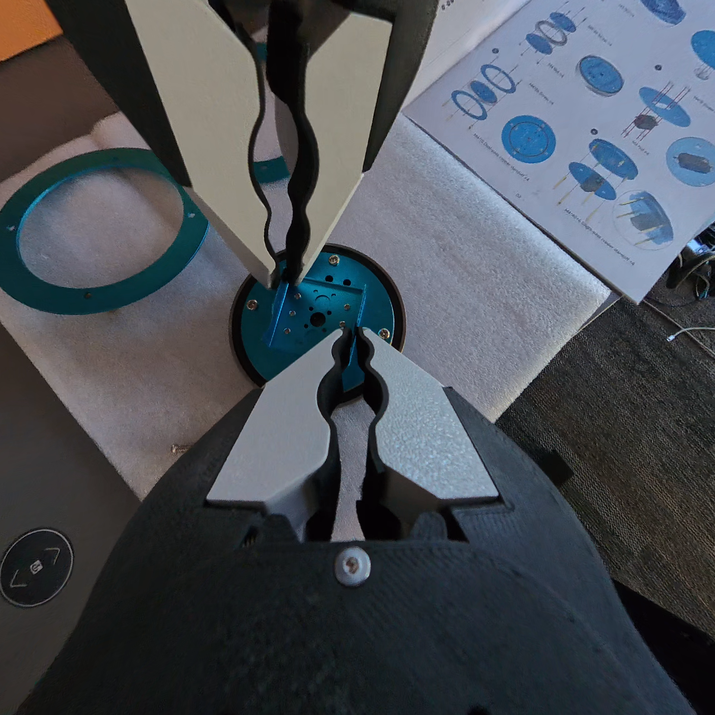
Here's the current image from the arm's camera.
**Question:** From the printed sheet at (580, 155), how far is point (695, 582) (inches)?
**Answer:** I get 47.5 inches.

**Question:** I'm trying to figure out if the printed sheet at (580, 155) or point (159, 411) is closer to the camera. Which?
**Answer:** Point (159, 411) is nearer the lens.

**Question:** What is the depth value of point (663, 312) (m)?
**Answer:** Point (663, 312) sits about 0.962 metres away.

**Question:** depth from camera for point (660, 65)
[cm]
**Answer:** About 22.9 centimetres.

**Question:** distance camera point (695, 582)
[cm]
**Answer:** Its depth is about 80.2 centimetres.

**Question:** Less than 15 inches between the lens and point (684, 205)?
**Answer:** Yep

